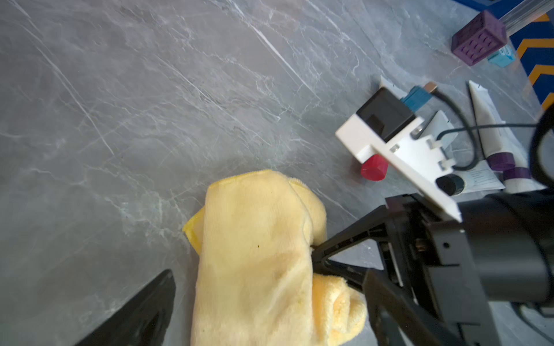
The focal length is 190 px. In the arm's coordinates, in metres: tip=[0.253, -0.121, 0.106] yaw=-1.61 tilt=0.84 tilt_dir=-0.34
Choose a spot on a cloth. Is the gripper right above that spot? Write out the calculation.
Cloth: pixel (255, 255)
Where the gripper would land: (250, 266)
Gap right in the image ≈ 0.004 m
Gap up in the image ≈ 0.007 m
Image right, in the arm's axes = (cos(yaw), sin(yaw)) = (cos(-1.61), sin(-1.61)) = (-0.039, -0.999)
Image up, in the arm's axes = (-sin(yaw), cos(yaw)) = (0.999, -0.039)
Move = gap right × image right + gap up × image up = 0.004 × (-0.039, -0.999) + 0.007 × (0.999, -0.039) = (0.007, -0.004) m
Target = tip + move = (0.253, -0.121) + (0.007, -0.004) = (0.260, -0.125) m
Length of the move = √(0.007² + (-0.004)²) = 0.008 m
Lined up (within 0.02 m)? 0.008 < 0.02, so yes
